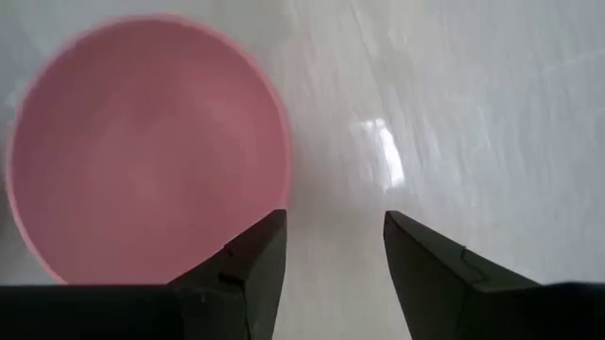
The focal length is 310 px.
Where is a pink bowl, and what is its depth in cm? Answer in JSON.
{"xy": [147, 171], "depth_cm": 22.4}
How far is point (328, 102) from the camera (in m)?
0.24
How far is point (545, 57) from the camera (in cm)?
22.1
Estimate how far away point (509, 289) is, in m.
0.05
